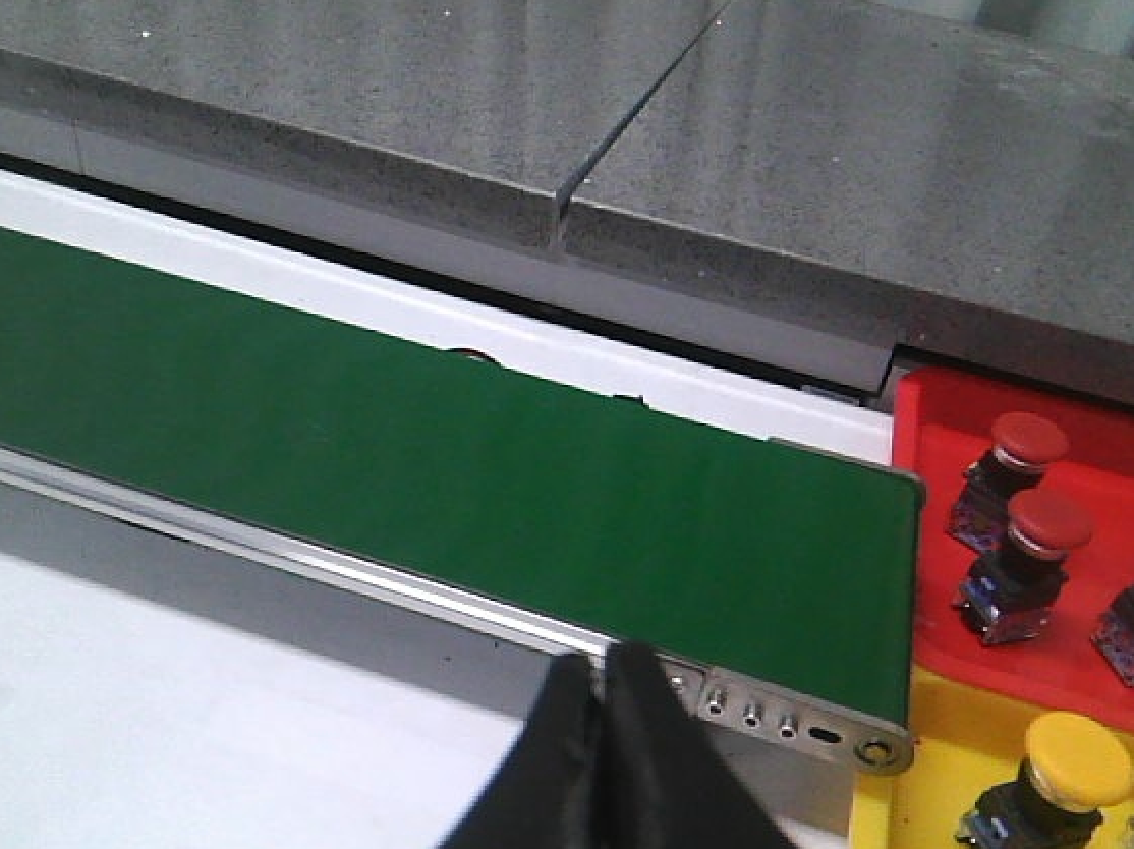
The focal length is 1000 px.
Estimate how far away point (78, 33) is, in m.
0.720
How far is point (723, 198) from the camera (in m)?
0.652
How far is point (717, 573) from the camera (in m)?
0.424
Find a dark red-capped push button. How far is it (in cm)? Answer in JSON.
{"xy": [1033, 440], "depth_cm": 51.2}
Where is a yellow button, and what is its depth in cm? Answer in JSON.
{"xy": [1082, 762], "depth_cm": 36.1}
